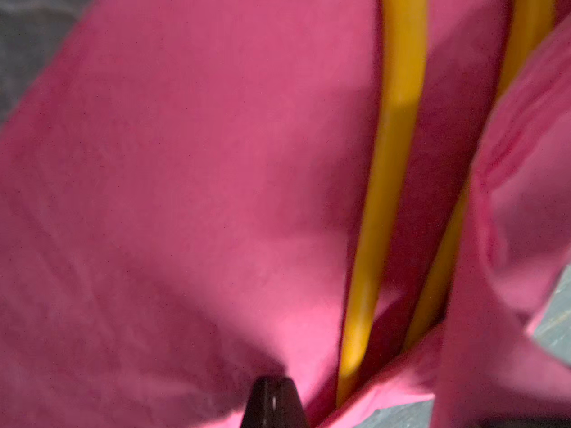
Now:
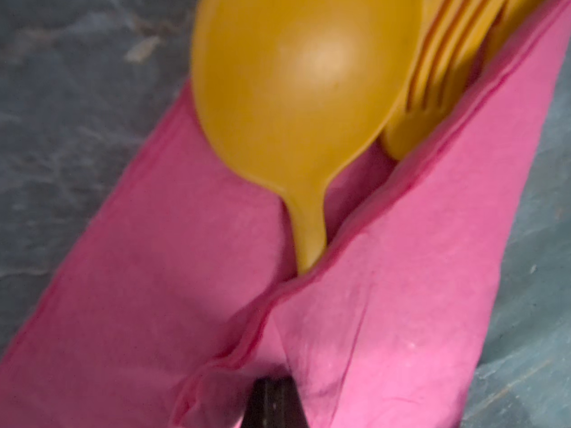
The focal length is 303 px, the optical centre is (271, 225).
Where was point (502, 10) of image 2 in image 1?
out of view
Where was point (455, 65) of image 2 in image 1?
out of view
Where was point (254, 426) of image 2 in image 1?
on the gripper
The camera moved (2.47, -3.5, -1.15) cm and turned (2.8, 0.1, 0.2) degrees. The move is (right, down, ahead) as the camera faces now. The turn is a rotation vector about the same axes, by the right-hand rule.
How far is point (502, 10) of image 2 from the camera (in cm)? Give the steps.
Same point in image 1: out of view, so can't triangulate
Depth by eye ≈ 6.5 cm
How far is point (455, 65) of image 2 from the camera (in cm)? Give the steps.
Same point in image 1: out of view, so can't triangulate
Depth by eye ≈ 6.5 cm
